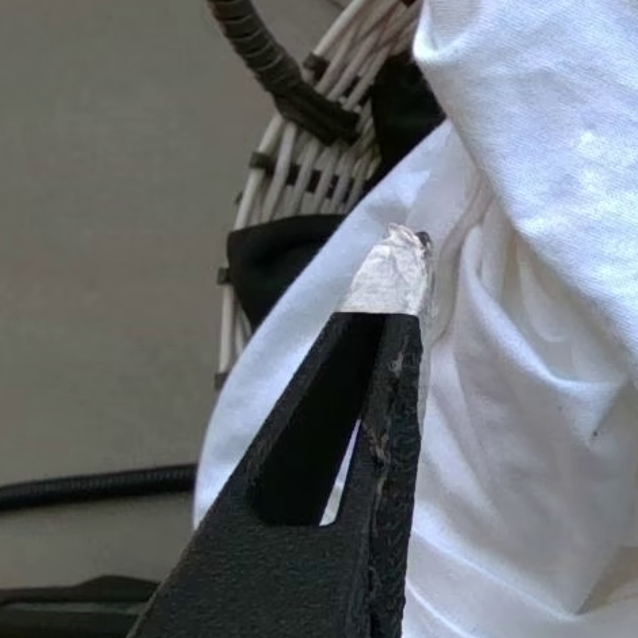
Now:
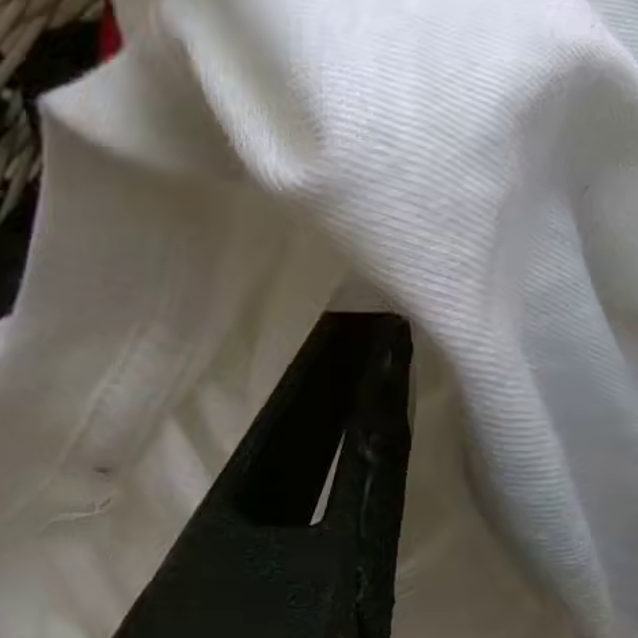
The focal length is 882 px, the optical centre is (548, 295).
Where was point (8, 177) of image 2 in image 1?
[353, 176]
